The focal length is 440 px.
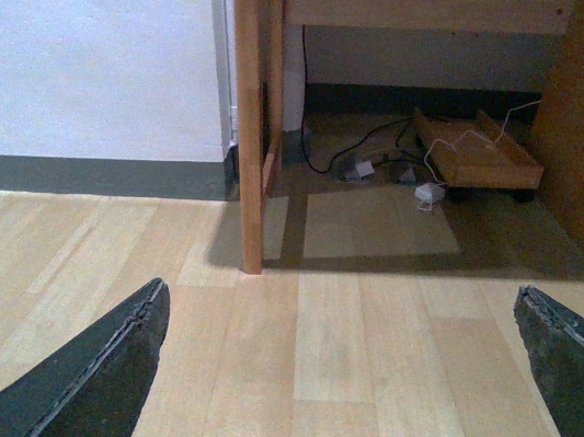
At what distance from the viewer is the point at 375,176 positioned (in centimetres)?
125.8

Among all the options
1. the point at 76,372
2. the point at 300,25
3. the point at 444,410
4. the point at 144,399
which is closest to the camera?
the point at 76,372

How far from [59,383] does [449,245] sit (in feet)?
3.281

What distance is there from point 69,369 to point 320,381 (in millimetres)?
655

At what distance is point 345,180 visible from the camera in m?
1.232

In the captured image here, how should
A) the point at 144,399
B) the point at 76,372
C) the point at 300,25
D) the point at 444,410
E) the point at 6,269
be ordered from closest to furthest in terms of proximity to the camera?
1. the point at 76,372
2. the point at 144,399
3. the point at 444,410
4. the point at 6,269
5. the point at 300,25

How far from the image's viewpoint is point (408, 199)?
45.46 inches

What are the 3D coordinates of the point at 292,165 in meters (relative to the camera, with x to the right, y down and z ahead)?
(0.000, -0.157, 1.297)

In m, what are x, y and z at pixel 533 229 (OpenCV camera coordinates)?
(0.588, 0.027, 1.047)

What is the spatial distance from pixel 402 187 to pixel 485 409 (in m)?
0.676

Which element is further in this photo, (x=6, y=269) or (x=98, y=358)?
(x=6, y=269)

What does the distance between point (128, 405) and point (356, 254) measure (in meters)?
0.890

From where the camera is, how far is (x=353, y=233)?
3.342 ft

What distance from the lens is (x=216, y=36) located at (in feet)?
3.196

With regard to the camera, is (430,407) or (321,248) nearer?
(430,407)

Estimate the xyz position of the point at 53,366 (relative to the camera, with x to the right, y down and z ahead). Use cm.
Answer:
(-3.9, 2.4, 7.2)

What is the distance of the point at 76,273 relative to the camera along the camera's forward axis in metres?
0.886

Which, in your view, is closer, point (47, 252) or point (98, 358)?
point (98, 358)

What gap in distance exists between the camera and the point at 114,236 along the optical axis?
0.996 metres

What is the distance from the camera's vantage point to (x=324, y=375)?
690 millimetres

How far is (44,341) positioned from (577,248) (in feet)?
3.632

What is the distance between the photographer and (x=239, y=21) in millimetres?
651

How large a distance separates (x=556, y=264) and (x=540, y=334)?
995mm
